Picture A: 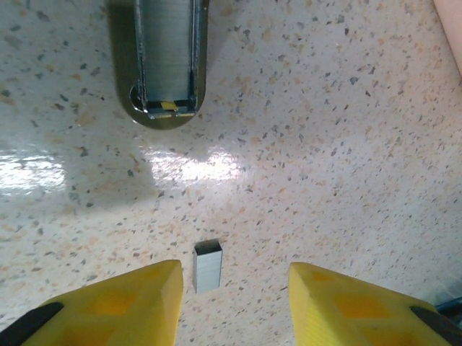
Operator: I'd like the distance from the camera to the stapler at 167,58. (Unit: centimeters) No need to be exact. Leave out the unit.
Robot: 7
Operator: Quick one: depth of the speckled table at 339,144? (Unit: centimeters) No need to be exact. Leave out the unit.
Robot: 14
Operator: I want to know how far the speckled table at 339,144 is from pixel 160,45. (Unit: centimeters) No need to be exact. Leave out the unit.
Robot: 10
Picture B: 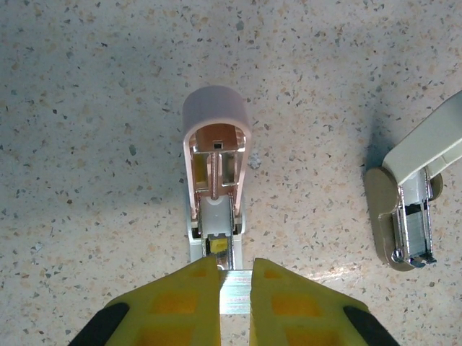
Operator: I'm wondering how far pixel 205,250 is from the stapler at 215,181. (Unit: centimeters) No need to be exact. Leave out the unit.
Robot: 4
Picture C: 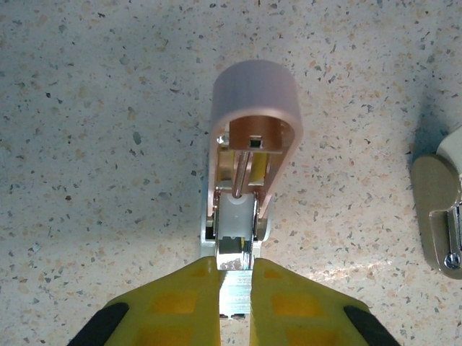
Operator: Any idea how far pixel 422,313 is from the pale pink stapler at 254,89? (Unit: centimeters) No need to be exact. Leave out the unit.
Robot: 16
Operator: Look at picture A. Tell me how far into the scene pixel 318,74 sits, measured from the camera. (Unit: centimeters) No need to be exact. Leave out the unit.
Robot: 11
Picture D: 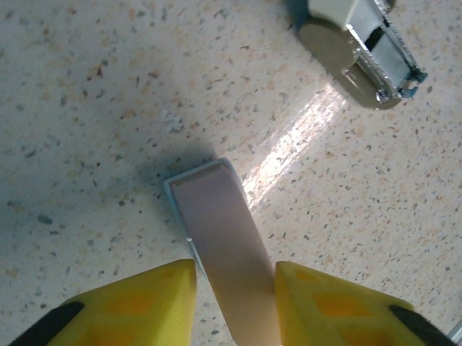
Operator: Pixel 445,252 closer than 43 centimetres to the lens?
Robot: yes
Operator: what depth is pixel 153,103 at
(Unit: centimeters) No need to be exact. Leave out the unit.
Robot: 11
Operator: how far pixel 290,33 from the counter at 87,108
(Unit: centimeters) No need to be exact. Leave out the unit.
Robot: 9
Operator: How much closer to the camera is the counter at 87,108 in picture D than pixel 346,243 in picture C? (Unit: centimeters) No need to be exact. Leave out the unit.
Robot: 3
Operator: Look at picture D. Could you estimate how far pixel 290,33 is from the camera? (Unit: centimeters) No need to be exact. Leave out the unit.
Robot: 12
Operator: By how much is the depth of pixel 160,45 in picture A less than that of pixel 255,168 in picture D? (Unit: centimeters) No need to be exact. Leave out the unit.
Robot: 6
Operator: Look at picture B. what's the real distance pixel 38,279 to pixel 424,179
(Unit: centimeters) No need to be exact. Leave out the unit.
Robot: 20
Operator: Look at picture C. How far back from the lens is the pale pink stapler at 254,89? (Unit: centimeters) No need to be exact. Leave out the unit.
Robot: 6
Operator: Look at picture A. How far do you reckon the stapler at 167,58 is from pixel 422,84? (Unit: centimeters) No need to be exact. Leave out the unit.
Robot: 13
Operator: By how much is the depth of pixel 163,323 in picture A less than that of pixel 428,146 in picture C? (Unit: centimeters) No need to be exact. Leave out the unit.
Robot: 6
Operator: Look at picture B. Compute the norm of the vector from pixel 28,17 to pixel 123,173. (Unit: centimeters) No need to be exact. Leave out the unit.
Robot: 9
